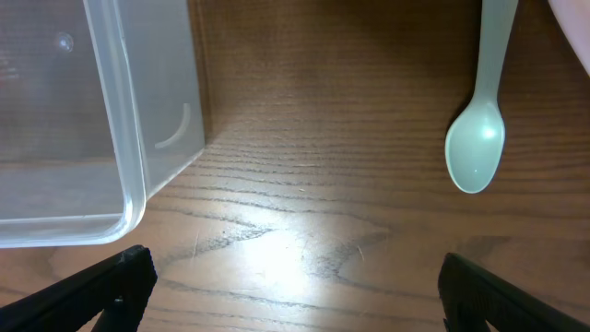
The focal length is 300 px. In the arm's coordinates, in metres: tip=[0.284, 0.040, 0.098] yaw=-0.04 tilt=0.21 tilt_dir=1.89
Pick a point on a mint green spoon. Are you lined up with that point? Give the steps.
Mint green spoon: at (474, 144)
Where the gripper would land: (305, 179)
Error right in the picture: about 0.102 m
Error up in the picture: about 0.027 m
Picture right, in the arm's axes = (cos(yaw), sin(yaw)) = (cos(-0.04), sin(-0.04)) = (0.999, -0.040)
Picture up, in the arm's axes = (-sin(yaw), cos(yaw)) = (0.040, 0.999)
Move = error right * picture right + error up * picture up = 0.102 * (0.999, -0.040) + 0.027 * (0.040, 0.999) = (0.103, 0.023) m
Target = tip + move = (0.284, 0.040) + (0.103, 0.023) = (0.387, 0.063) m
Distance to move = sqrt(0.103^2 + 0.023^2) = 0.106 m
Lined up (within 0.02 m)? 0.106 >= 0.02, so no
